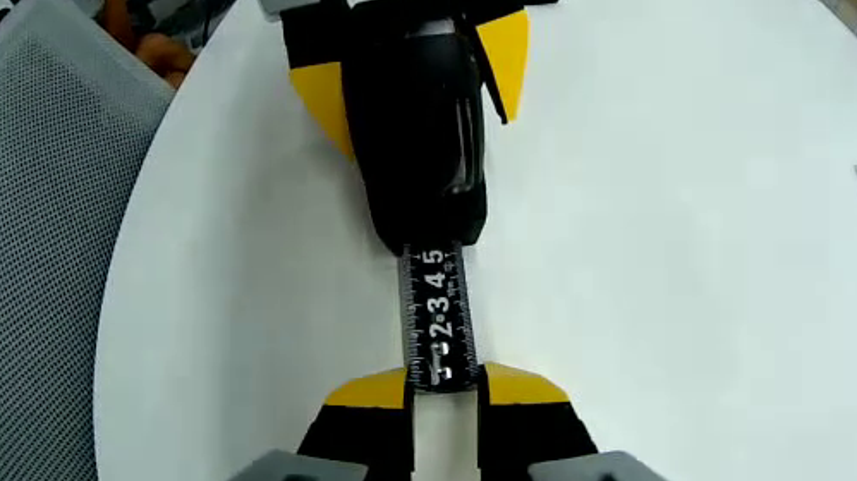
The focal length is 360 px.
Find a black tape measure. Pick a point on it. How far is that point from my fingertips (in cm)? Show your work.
Where the fingertips would meet: pixel (460, 363), depth ≈ 12.5 cm
Black tape measure: pixel (442, 365), depth ≈ 11.2 cm
Ahead = object depth - fingertip depth = 11.2 - 12.5 = -1.3 cm
Right of the fingertips ≈ -0.7 cm
Down from the fingertips ≈ -0.6 cm
Distance = √(ahead² + right² + down²) = √((-1.3)² + (-0.7)² + (-0.6)²) = 1.6 cm
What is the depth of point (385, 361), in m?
0.128
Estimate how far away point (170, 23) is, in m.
1.085
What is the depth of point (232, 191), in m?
0.177
